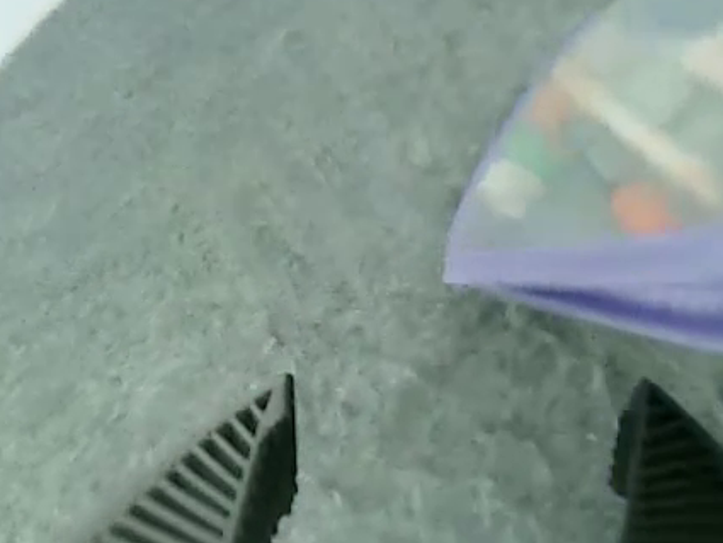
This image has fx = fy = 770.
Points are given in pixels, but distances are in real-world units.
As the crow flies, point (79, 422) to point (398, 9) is 0.248 meters.
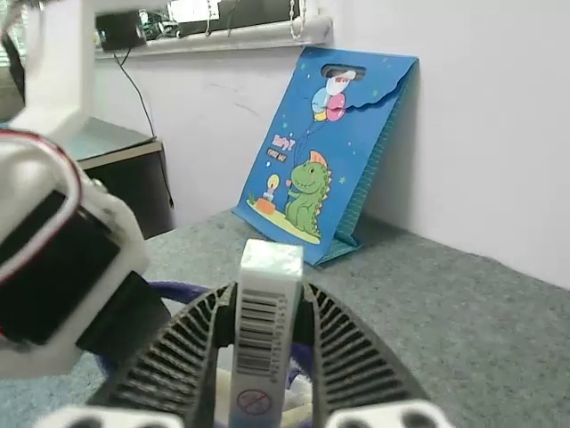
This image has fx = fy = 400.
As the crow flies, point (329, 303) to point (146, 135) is 1.078 meters.
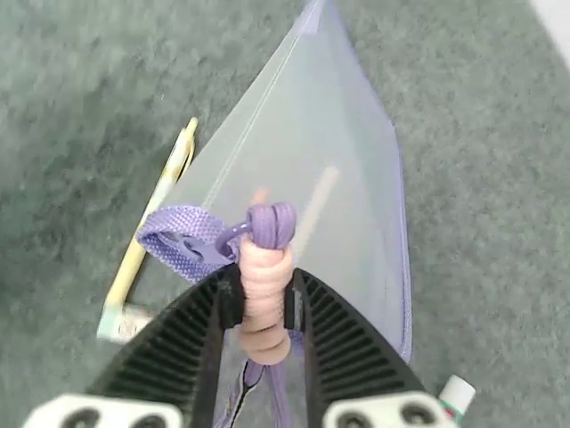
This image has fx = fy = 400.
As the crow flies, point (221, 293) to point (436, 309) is 0.260 meters.
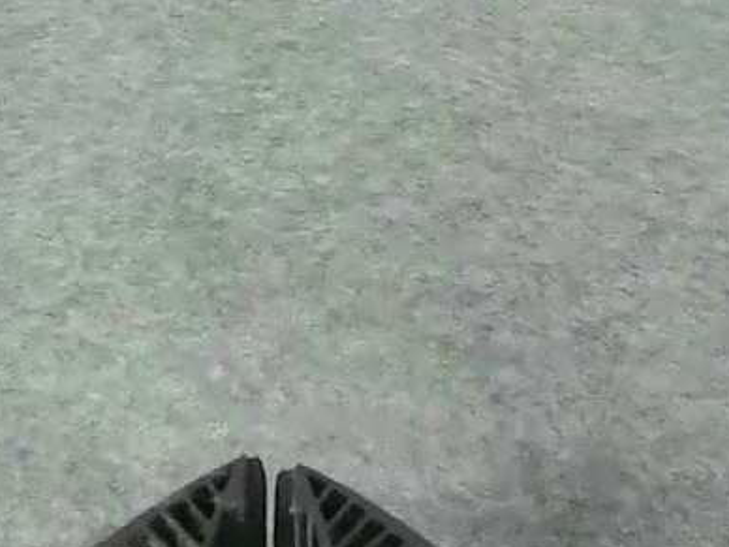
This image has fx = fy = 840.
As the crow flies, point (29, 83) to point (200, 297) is 0.144 meters.
